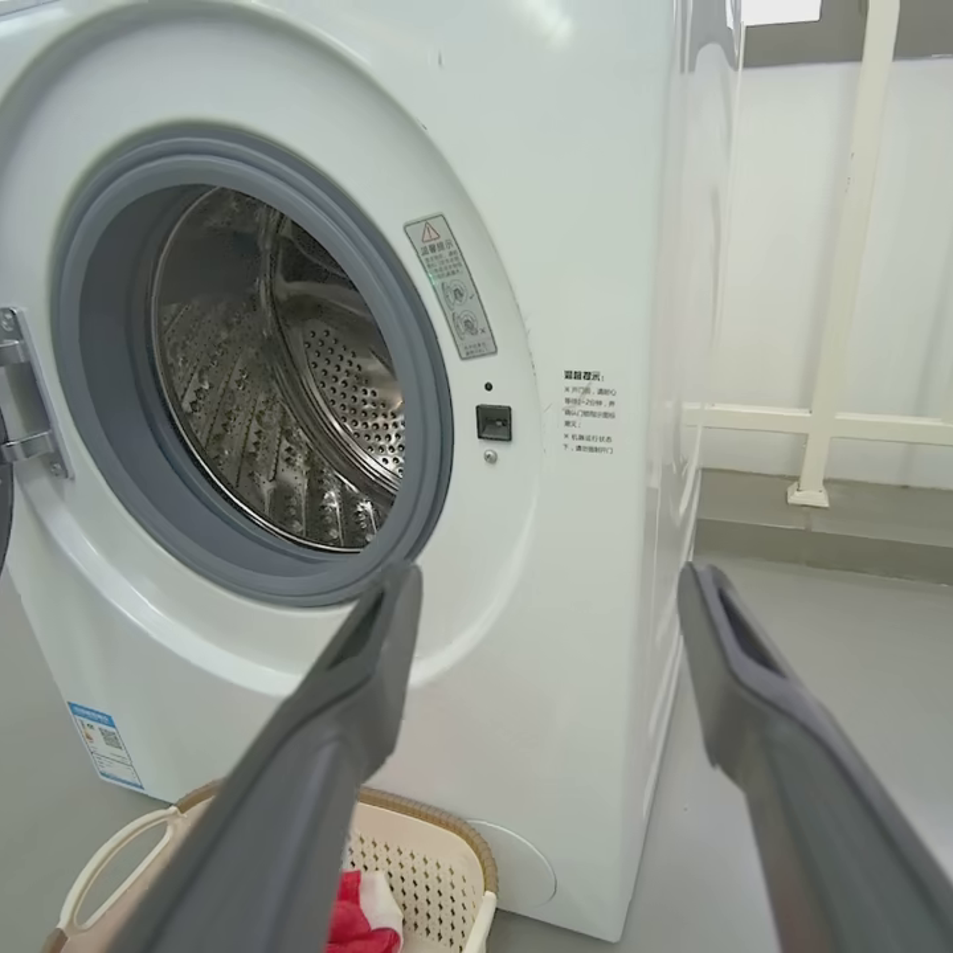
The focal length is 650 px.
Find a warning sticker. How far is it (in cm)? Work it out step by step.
Pixel: (432, 236)
Endpoints: (424, 219), (483, 355)
Size in the image = √((483 − 424)² + (355 − 219)²) = 148 px
True size ≈ 8.3 cm
Depth = focal length × true size ÷ size in the image = 650 × 8.3 ÷ 148 = 36.5 cm
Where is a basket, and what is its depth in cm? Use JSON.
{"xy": [414, 842], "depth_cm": 55.9}
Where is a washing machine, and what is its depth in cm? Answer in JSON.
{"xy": [232, 326], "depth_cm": 79.8}
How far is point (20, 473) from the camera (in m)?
0.548
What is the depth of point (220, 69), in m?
0.373
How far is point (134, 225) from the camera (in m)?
0.475
